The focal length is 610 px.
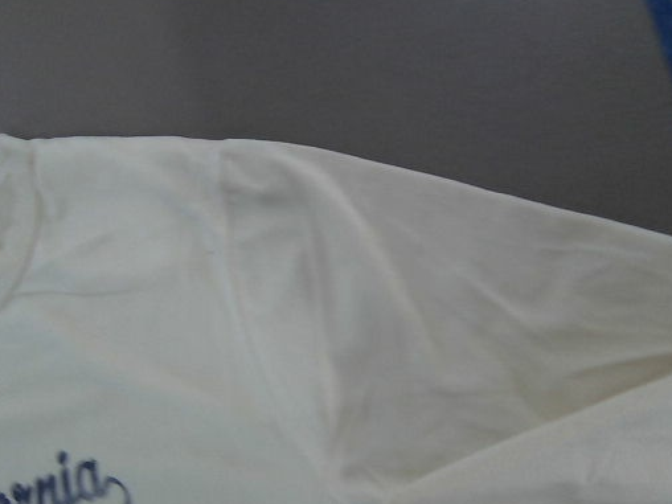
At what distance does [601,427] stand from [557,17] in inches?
6.47

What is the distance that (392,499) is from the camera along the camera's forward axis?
26.7 centimetres

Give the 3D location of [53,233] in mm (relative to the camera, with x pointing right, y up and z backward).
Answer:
(-147, 10, -318)

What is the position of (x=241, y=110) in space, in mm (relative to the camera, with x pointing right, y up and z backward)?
(-44, 67, -288)

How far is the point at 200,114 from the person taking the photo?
0.29 meters

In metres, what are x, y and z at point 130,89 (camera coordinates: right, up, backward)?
(-0.103, 0.082, -0.306)

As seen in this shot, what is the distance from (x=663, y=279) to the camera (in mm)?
235

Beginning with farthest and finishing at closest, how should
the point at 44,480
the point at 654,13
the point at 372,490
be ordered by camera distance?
the point at 44,480
the point at 372,490
the point at 654,13

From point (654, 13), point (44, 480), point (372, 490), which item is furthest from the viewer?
point (44, 480)

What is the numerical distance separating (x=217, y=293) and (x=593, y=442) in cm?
17.2

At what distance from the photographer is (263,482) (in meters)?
0.28

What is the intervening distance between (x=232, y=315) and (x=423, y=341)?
0.288 feet

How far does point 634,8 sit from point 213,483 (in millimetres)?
272

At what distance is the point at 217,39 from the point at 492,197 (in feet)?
0.49

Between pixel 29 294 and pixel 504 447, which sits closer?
pixel 504 447

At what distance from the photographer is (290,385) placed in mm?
279

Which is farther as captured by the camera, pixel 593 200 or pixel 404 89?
pixel 404 89

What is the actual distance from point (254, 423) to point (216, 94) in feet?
0.51

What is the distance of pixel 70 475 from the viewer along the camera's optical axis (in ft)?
1.02

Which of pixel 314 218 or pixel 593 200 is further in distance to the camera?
pixel 314 218

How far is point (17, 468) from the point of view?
320mm

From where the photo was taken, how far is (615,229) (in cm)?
24.0

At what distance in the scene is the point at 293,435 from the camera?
0.912ft
